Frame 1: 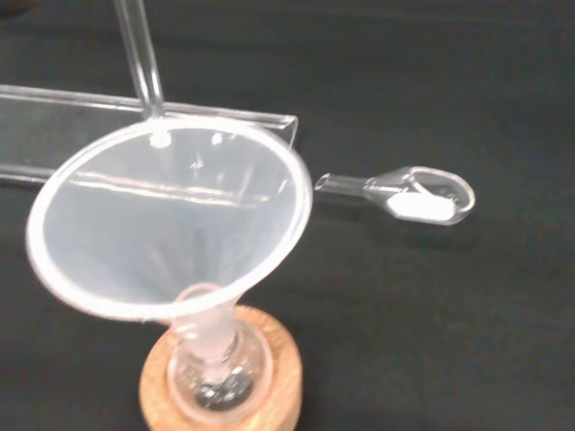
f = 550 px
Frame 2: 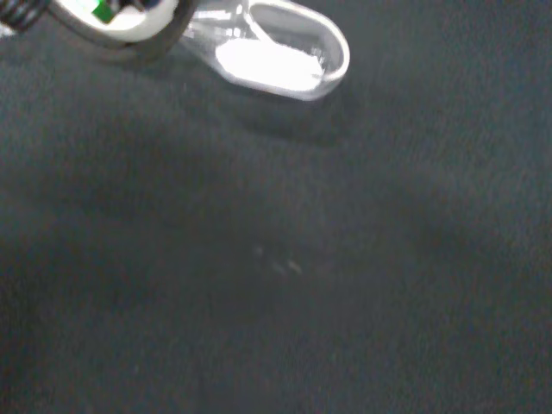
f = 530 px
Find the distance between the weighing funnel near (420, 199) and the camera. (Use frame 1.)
0.375 meters
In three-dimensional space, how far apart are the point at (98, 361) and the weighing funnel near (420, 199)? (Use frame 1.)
0.227 meters
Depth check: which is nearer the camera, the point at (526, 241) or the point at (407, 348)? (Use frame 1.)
The point at (407, 348)
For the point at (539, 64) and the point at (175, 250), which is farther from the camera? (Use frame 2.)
The point at (539, 64)
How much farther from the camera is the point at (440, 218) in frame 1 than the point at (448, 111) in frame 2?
0.139 meters
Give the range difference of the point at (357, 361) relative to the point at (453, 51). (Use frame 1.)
-0.212 meters
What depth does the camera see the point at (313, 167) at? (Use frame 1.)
0.418 meters
